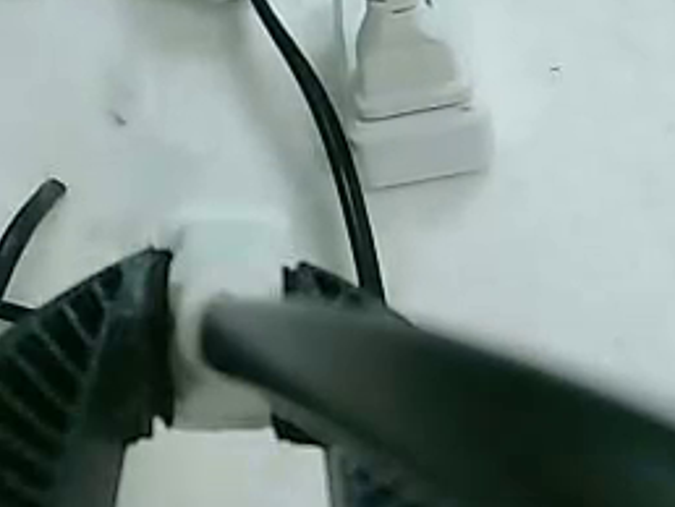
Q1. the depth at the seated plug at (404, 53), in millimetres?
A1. Close to 227 millimetres.

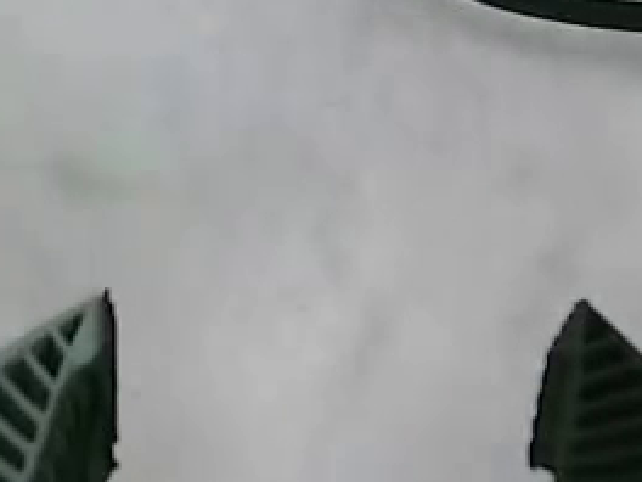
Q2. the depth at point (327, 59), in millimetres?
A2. Close to 166 millimetres.

